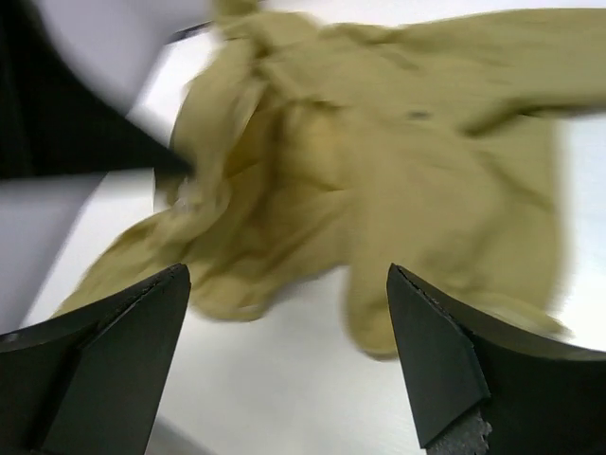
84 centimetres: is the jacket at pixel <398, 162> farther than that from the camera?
no
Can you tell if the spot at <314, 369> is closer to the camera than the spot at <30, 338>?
no
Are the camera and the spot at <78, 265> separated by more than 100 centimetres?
no
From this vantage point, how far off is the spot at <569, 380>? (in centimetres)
4.9
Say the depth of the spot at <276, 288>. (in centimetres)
39.7
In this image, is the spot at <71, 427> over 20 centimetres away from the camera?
no
